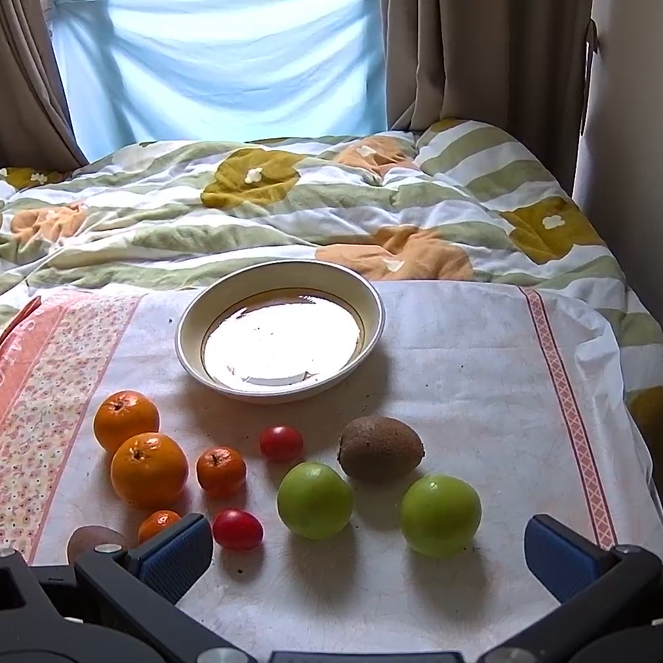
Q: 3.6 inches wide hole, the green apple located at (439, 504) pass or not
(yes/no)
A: Yes
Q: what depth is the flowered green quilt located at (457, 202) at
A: Approx. 37.2 inches
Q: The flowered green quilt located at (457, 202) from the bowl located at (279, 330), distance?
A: Approx. 25.2 inches
